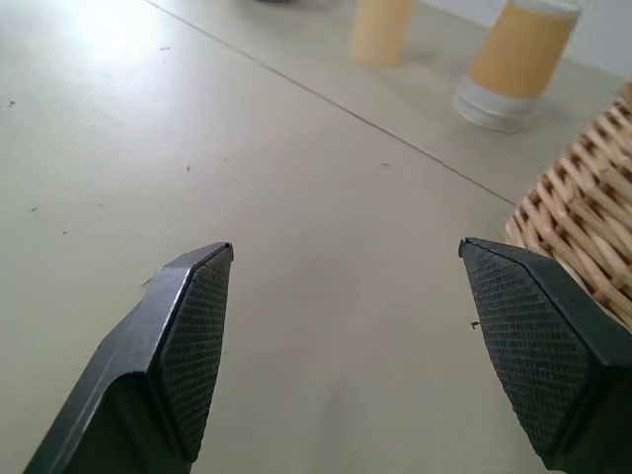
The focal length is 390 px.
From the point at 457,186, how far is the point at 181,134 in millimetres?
197

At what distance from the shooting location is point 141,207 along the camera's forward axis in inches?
8.33

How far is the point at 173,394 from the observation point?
62 millimetres

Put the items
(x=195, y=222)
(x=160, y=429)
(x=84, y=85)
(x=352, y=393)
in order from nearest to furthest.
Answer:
(x=160, y=429) < (x=352, y=393) < (x=195, y=222) < (x=84, y=85)

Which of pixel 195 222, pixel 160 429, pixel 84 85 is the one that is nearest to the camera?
pixel 160 429

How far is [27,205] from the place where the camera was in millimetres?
201

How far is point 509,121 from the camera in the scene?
0.334 meters

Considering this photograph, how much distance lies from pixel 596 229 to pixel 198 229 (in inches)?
7.27

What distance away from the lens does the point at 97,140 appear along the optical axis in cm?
24.9

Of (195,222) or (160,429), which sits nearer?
(160,429)

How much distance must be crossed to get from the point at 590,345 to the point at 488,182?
0.249m

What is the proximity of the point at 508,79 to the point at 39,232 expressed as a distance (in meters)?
0.339

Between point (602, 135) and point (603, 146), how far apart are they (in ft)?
0.034

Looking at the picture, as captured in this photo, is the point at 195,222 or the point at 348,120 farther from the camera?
the point at 348,120

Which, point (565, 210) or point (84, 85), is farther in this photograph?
point (84, 85)

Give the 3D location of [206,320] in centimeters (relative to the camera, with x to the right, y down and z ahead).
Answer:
(-2.1, 1.7, 8.0)

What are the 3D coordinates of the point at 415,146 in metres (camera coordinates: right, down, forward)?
(0.081, -0.070, 0.304)

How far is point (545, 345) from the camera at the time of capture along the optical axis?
0.221 feet

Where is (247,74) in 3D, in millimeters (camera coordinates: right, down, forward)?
(-58, -146, 351)

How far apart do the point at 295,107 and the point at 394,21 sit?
136 millimetres

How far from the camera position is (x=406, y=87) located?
377 mm

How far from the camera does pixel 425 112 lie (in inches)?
13.67

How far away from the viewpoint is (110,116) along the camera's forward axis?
0.271 metres
